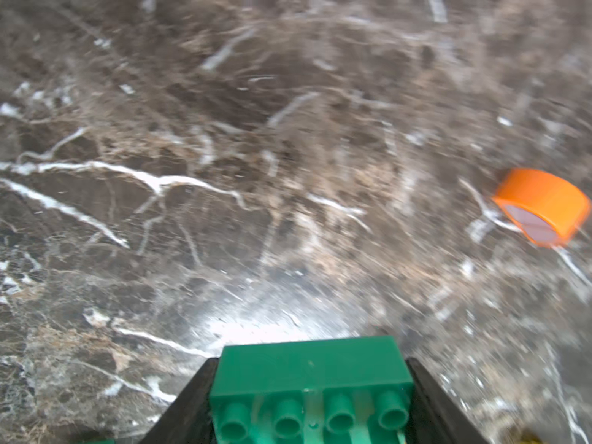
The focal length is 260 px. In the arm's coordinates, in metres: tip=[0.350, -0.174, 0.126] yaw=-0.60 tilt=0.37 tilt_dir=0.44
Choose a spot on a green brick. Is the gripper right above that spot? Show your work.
Green brick: pixel (311, 398)
Where the gripper would land: (309, 373)
Offset right in the image ≈ -0.003 m
Offset up in the image ≈ 0.004 m
Image right, in the arm's axes = (cos(yaw), sin(yaw)) = (cos(-0.60), sin(-0.60)) = (0.825, -0.565)
Image up, in the arm's axes = (-sin(yaw), cos(yaw)) = (0.565, 0.825)
Move = offset right × image right + offset up × image up = -0.003 × (0.825, -0.565) + 0.004 × (0.565, 0.825) = (0.000, 0.005) m
Goal = tip + move = (0.350, -0.174) + (0.000, 0.005) = (0.350, -0.169) m
Distance to move = √(0.000² + 0.005²) = 0.005 m
Lined up (within 0.02 m)? 0.005 < 0.02, so yes
